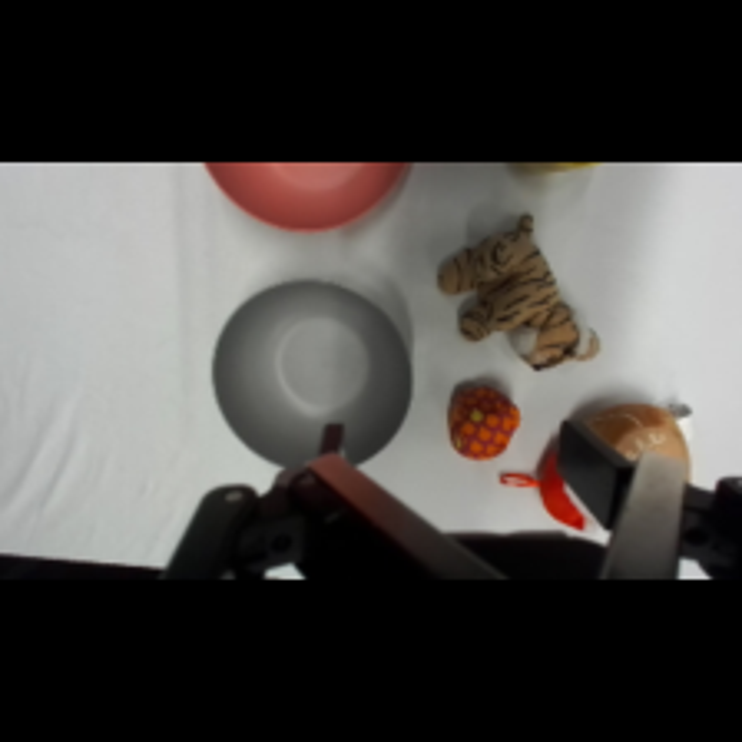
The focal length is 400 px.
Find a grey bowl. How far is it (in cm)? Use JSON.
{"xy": [313, 369], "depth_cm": 40.9}
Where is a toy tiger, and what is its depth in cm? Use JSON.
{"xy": [515, 296], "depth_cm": 31.4}
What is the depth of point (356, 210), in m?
0.33
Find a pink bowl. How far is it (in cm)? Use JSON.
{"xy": [306, 187], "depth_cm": 36.4}
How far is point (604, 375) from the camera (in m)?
0.39
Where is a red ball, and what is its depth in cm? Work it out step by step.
Pixel: (481, 422)
Edges: (483, 382), (483, 458)
Span in pixels = 458 - 382 = 76 px
Physical span: about 7.1 cm
Depth = focal length * physical span / span in pixels = 400 * 7.1 / 76 = 37.4 cm
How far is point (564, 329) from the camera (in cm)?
33.9
